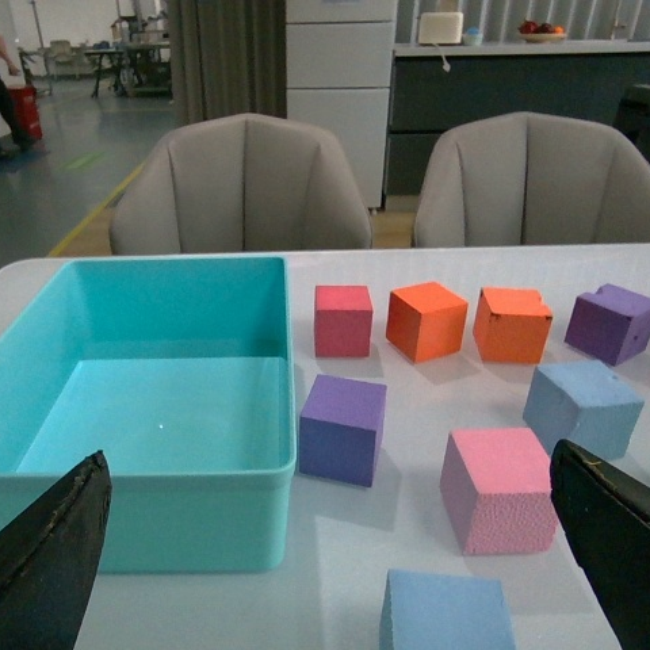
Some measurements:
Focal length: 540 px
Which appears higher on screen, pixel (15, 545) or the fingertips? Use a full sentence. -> In the image, the fingertips appear higher than pixel (15, 545).
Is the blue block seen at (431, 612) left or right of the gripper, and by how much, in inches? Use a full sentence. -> Laterally, the blue block seen at (431, 612) lies away from the gripper tips by 3 in right.
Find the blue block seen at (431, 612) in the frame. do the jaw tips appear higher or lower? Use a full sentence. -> In the frame, the jaw tips appear higher than the blue block seen at (431, 612).
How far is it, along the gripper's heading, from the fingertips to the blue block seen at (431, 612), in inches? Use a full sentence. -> Only counting the approach direction, the blue block seen at (431, 612) is forward of the fingertip plane by 3 in.
